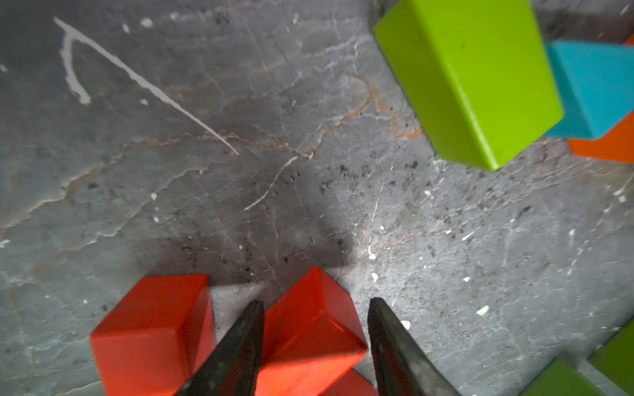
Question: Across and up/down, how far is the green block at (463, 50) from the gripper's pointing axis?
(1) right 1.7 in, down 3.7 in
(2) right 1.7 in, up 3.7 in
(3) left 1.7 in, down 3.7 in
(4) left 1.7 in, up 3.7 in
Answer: 2

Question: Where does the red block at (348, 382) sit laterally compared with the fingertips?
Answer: Right 0.7 in.

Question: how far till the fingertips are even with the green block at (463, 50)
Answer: 0.5 in.

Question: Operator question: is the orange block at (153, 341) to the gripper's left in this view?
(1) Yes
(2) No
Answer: 1

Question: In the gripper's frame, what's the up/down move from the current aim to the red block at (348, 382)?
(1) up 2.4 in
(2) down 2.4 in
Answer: 2

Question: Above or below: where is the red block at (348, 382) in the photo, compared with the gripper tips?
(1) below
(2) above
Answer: 1

